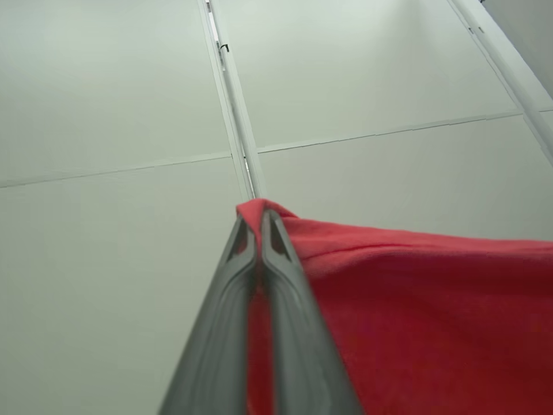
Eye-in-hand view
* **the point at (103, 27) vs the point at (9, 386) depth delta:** 12.8 inches.
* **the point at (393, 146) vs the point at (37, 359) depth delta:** 11.0 inches.
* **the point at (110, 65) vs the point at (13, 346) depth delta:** 10.3 inches.
